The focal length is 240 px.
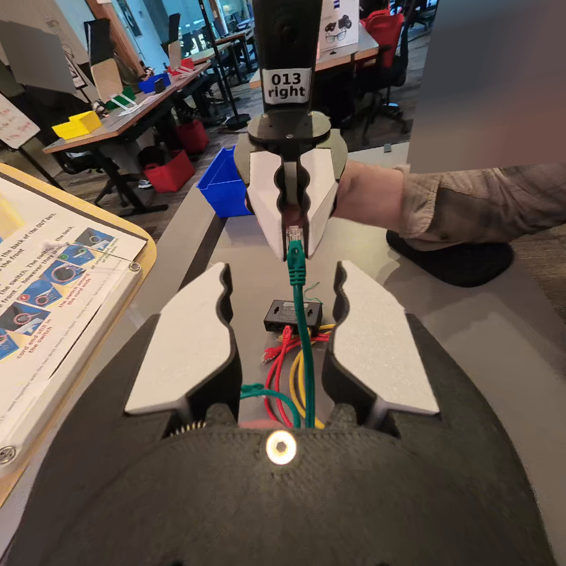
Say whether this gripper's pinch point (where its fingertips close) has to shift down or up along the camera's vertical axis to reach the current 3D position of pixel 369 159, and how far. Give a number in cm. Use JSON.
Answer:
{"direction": "up", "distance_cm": 33.5}

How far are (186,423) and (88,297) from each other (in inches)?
10.83

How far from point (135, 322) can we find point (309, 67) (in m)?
0.380

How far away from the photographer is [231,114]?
3.854 meters

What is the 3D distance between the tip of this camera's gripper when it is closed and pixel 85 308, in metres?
0.245

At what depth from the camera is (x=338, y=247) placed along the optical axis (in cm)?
48.2

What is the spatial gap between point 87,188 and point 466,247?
4.405 meters

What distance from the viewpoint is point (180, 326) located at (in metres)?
0.084

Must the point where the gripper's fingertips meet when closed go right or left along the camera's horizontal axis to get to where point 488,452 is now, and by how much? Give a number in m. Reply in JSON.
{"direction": "right", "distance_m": 0.045}

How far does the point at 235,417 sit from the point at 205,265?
33.3 cm

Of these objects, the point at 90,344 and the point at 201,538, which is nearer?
the point at 201,538

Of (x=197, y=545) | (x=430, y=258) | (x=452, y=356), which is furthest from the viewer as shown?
(x=430, y=258)

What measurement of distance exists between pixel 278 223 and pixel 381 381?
4.50 inches

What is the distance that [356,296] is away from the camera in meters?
0.098

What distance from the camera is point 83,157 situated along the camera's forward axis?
7.484ft

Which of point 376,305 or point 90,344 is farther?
point 90,344

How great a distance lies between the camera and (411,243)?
1.297ft

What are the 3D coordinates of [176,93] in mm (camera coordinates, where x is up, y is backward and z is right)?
(2169, -2711, -1217)

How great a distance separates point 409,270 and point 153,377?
0.428 metres

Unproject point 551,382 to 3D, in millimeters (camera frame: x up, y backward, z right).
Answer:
(-114, -271, 307)

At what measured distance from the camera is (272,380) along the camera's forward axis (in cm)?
34.6

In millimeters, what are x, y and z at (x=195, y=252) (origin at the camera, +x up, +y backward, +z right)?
(75, -581, -213)

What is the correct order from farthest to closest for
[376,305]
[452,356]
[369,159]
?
[369,159] > [452,356] > [376,305]

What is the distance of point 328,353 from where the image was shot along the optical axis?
7.4 cm

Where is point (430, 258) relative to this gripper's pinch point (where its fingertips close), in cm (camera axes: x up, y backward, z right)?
(3.1, -24.9, 24.3)

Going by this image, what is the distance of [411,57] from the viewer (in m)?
3.537

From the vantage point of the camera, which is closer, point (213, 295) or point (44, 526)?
point (44, 526)
